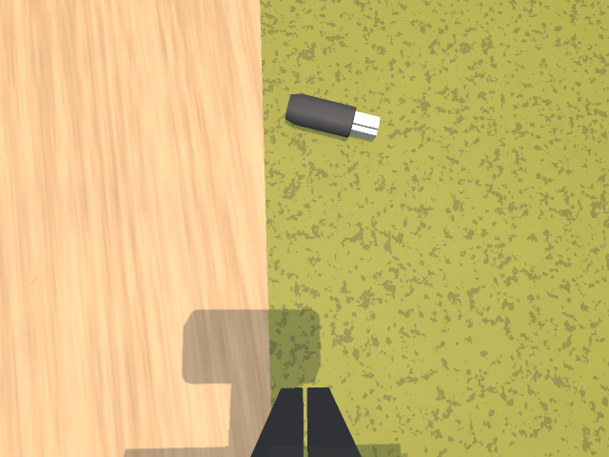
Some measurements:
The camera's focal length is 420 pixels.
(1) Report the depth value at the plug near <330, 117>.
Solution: Approximately 0.241 meters
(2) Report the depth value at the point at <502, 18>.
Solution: Approximately 0.273 meters
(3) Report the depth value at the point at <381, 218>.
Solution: Approximately 0.245 meters
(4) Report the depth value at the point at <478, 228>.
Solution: Approximately 0.247 meters
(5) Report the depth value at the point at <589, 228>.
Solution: Approximately 0.250 meters
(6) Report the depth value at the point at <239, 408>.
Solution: Approximately 0.224 meters
